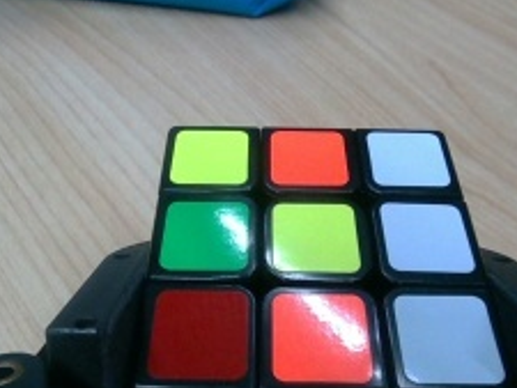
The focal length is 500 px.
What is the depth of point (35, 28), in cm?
21.3
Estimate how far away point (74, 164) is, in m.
0.169
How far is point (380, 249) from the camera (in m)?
0.072
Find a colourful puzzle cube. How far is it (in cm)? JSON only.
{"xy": [320, 373], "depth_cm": 6.3}
